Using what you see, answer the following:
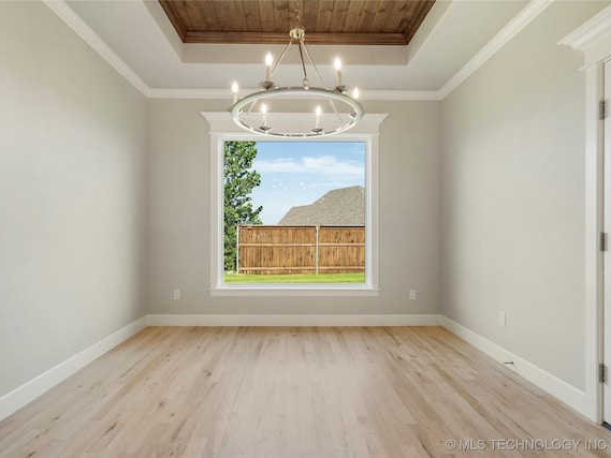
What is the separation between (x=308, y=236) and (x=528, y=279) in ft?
8.06

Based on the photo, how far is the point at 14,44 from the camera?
2137 mm

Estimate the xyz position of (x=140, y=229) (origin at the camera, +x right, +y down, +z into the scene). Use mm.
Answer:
(-1812, 1, 3867)

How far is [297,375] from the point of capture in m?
2.70

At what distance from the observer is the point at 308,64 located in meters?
3.50

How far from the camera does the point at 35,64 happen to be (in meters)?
2.32

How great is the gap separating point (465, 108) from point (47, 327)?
4.06m

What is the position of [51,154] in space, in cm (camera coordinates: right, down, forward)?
(-179, -52, 247)

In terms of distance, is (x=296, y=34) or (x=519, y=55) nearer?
(x=296, y=34)

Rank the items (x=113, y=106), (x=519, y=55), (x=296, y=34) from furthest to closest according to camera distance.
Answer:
(x=113, y=106) → (x=519, y=55) → (x=296, y=34)

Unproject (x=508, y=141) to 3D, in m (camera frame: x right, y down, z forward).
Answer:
(1.64, -0.71, 2.92)

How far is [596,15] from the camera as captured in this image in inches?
78.1

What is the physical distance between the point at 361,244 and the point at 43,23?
11.7ft

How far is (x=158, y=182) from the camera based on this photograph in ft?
13.3

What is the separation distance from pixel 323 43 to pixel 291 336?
2.96 m

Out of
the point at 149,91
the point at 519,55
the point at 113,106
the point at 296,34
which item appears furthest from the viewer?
the point at 149,91

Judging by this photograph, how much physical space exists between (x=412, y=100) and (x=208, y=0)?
7.93 ft

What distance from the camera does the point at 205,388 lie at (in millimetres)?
2471

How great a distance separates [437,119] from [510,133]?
1390 mm

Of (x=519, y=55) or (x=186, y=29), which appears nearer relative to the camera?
(x=519, y=55)

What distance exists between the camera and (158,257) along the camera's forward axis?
406cm

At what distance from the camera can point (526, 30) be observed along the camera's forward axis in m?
2.67

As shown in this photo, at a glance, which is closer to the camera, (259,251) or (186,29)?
(186,29)
